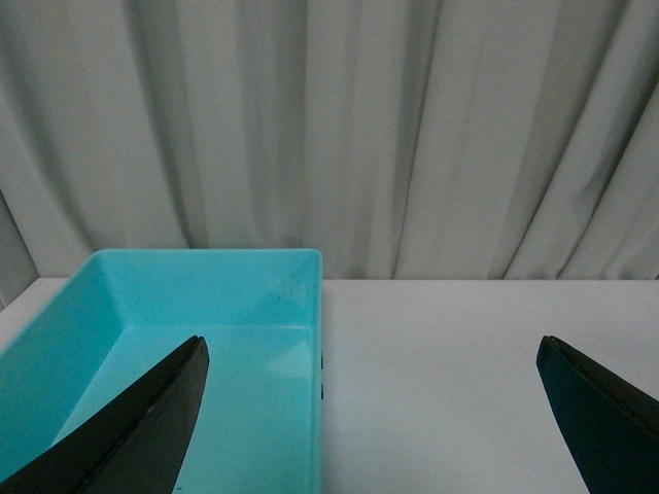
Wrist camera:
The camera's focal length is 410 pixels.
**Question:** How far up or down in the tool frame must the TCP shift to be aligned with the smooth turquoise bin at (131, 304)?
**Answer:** 21.3 cm down

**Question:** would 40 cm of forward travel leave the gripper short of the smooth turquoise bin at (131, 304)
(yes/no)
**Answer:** No

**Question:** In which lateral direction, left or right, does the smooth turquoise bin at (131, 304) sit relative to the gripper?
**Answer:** Left

